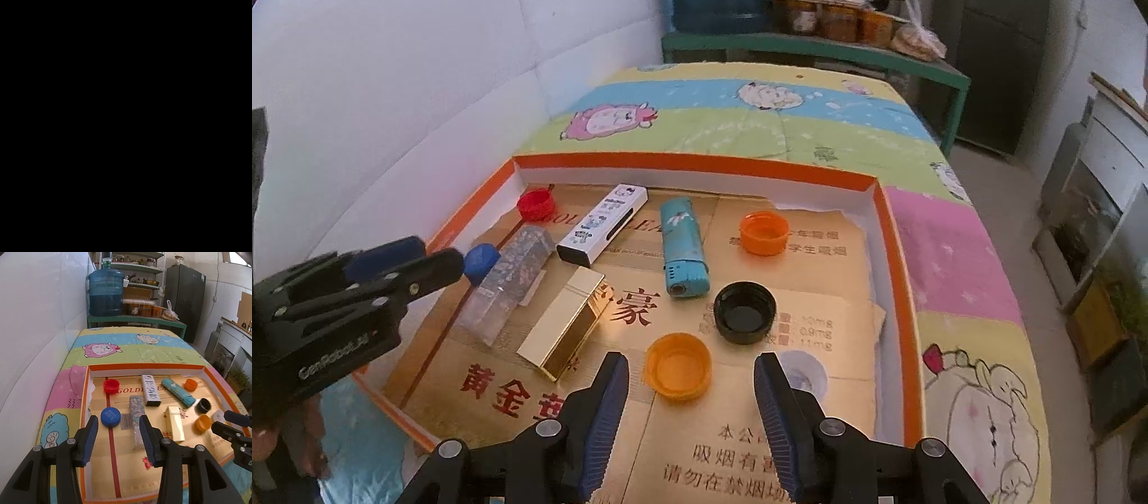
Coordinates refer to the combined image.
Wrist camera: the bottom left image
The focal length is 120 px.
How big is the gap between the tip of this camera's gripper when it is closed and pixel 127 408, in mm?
63

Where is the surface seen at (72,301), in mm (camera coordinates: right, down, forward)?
(-207, -314, 374)

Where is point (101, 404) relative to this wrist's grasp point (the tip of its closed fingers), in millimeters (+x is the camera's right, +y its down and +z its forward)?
(-34, -1, 66)

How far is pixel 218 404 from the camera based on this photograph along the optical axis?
208mm

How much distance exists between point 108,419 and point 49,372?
0.572ft

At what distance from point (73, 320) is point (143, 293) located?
729 mm

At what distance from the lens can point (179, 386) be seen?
22.5 cm

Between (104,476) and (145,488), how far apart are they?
2.11 inches

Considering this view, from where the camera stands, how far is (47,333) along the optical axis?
208 mm

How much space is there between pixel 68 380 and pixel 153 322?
0.817 metres

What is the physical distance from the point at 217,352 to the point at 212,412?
141.8cm

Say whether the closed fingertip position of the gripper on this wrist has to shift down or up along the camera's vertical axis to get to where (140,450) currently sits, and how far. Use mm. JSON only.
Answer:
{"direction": "down", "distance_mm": 52}

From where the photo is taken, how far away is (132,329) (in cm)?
55.6

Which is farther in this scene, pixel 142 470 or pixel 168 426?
pixel 168 426

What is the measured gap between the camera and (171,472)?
0.147ft

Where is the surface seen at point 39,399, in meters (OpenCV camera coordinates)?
(-0.157, 0.036, 0.172)

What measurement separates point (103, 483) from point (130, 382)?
18.8 cm

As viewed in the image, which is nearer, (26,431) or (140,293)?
(26,431)

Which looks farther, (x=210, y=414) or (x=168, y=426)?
(x=210, y=414)

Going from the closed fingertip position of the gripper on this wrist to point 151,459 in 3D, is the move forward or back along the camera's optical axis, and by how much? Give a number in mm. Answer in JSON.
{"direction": "back", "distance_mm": 61}

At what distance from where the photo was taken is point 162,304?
5.477 ft

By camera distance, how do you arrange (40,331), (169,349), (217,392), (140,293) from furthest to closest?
1. (140,293)
2. (169,349)
3. (217,392)
4. (40,331)

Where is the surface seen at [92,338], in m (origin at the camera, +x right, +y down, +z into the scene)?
(-0.130, -0.154, 0.438)

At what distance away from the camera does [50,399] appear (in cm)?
19.6

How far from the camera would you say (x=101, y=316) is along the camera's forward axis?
0.779 m

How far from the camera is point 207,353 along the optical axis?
147.9cm

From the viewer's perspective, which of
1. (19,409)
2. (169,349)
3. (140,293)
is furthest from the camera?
(140,293)
